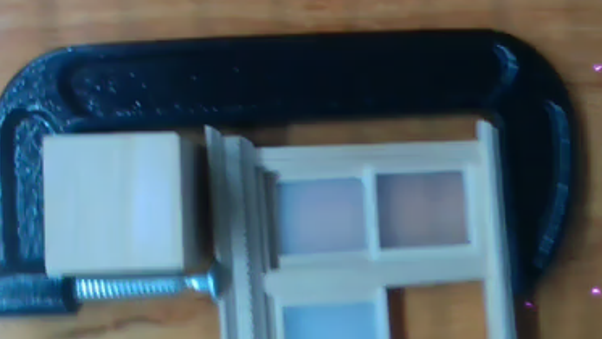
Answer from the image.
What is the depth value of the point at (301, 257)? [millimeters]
384
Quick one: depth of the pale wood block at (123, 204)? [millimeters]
337
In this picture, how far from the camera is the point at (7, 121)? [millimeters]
387
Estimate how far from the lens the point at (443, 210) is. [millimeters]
383
